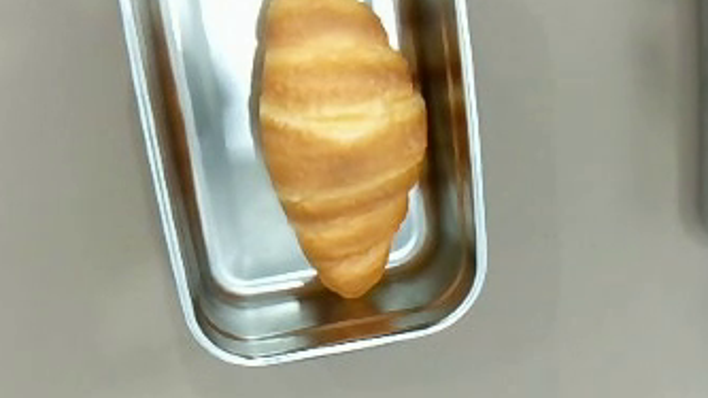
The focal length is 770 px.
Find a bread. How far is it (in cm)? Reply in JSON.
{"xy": [341, 105], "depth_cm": 29.2}
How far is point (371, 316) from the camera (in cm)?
34.4
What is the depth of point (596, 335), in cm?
39.2
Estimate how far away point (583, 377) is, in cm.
40.1
